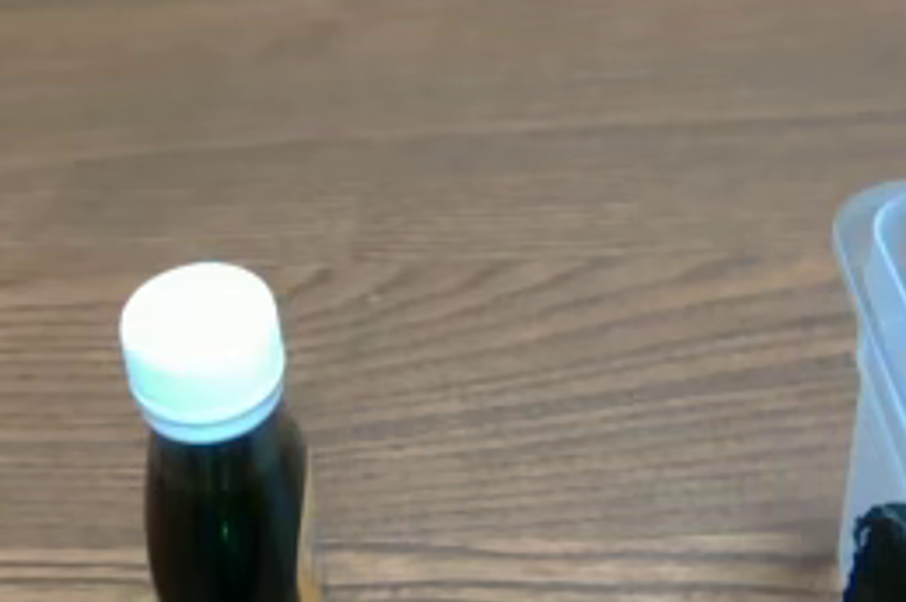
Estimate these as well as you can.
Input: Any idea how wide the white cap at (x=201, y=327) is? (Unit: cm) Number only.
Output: 2.9
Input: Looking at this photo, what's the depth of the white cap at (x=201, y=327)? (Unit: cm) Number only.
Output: 20.9
